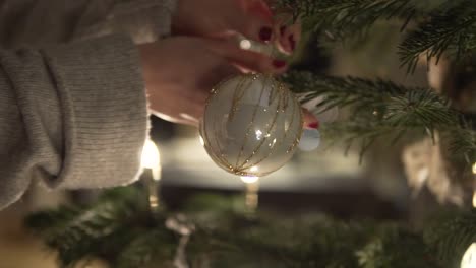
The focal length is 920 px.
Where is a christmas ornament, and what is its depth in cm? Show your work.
Location: (251, 125)
Edge pixels: (229, 172), (274, 78)
Size in the image = sqrt((274 - 229)**2 + (172 - 78)**2) = 104 px
Real size ~ 8.0 cm
Depth = focal length * real size / size in the image = 920 * 8.0 / 104 = 70.8 cm
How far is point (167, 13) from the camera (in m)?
0.865
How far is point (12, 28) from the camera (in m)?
0.979
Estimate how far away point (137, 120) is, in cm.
77.7
